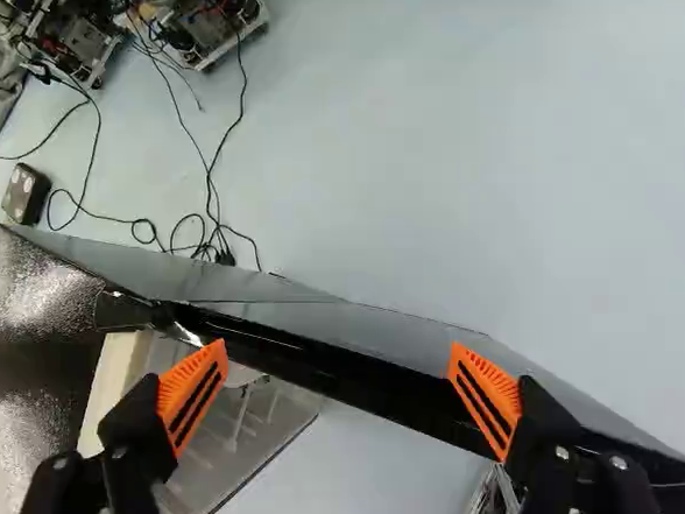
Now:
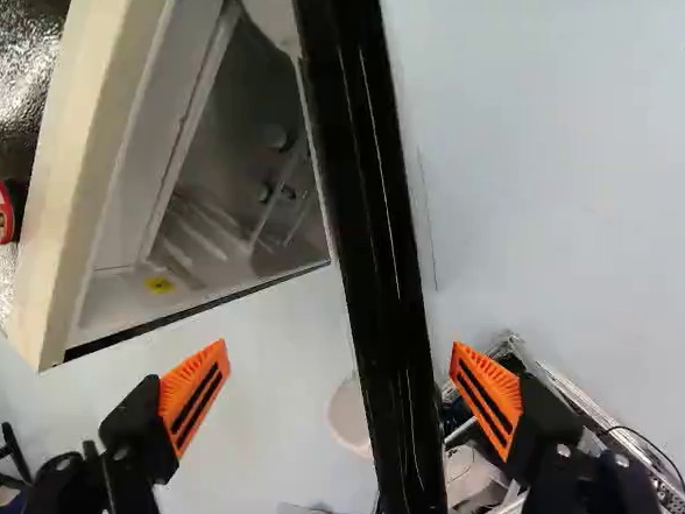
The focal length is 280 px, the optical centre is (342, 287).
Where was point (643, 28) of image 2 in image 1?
[494, 192]
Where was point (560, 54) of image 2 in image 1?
[442, 224]
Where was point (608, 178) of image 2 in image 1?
[517, 300]
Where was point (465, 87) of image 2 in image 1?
[384, 259]
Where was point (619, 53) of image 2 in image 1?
[483, 213]
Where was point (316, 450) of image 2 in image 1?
out of view
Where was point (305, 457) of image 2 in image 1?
out of view
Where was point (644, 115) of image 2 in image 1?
[522, 249]
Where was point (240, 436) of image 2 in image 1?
out of view
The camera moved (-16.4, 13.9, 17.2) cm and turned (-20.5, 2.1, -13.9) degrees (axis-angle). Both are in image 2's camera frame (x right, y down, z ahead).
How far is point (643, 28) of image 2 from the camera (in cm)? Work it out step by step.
Same point in image 1: (494, 192)
Lens distortion: too large to triangulate
Estimated depth ~ 64.1 cm
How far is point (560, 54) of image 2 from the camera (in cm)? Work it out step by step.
Same point in image 1: (442, 224)
Lens distortion: too large to triangulate
Estimated depth ~ 70.6 cm
